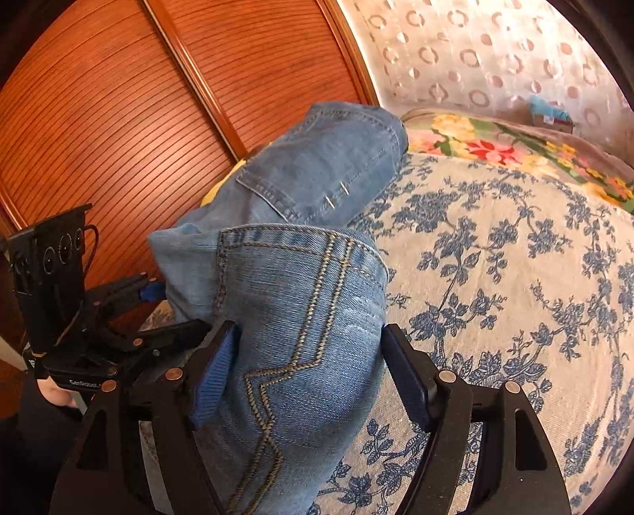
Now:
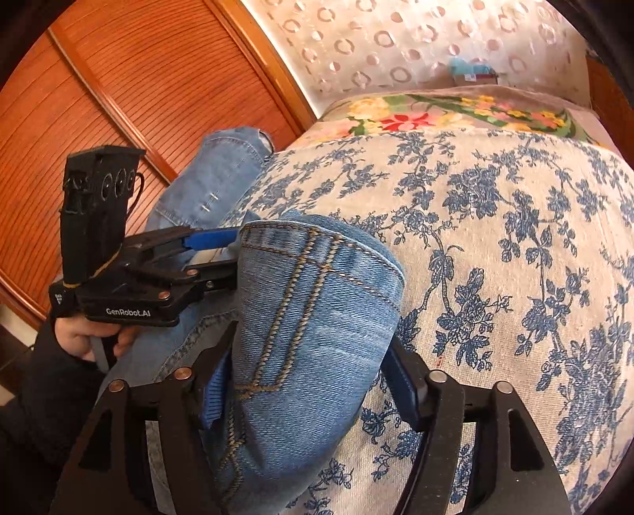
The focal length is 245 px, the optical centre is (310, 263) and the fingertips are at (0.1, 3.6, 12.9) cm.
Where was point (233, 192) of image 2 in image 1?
[369, 189]
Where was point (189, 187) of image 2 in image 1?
[306, 164]
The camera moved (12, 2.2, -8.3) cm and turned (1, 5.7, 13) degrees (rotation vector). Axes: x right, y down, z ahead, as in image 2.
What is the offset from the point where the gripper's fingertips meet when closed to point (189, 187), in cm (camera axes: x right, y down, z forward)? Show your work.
Same point in image 1: (306, 164)
Lens distortion: too large to triangulate
Estimated depth ≈ 28.5 cm
Right of the camera ≈ -16.1 cm
Down from the camera ≈ -10.1 cm
From the fingertips = (right, down, depth) - fingertips = (-16.1, -10.1, 28.5) - (0.1, 3.6, 12.9) = (-16.2, -13.7, 15.6) cm
If I closed now, would that point be between the fingertips? no
